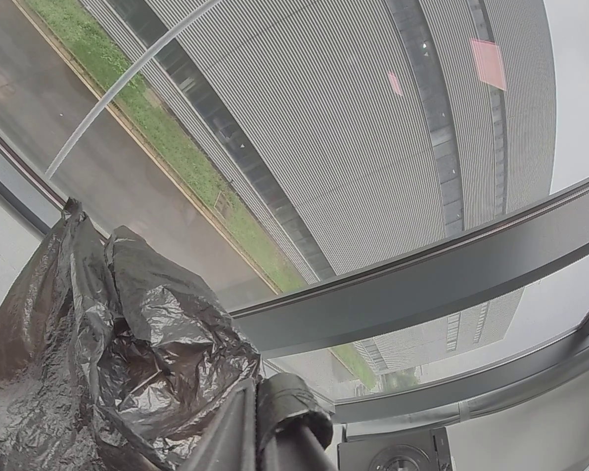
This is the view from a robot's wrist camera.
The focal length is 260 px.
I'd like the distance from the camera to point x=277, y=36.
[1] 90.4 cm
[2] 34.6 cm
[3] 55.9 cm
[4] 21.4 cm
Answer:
[2] 34.6 cm
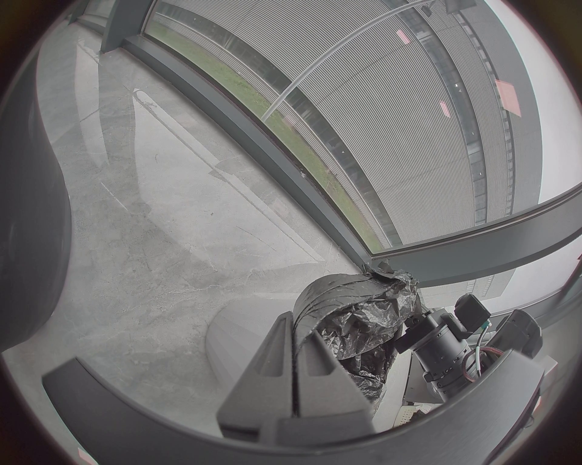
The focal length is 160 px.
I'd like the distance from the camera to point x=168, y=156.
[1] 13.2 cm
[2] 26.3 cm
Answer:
[2] 26.3 cm
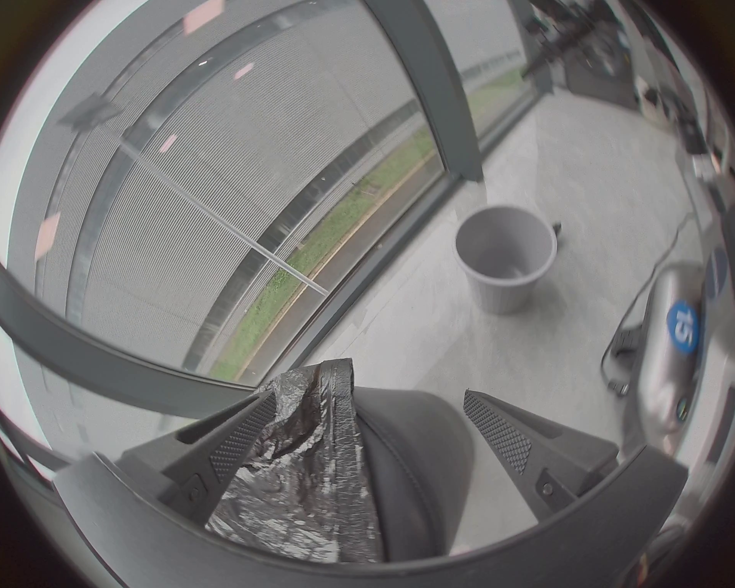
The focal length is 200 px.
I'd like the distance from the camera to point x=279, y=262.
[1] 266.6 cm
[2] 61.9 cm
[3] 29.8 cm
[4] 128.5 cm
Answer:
[2] 61.9 cm
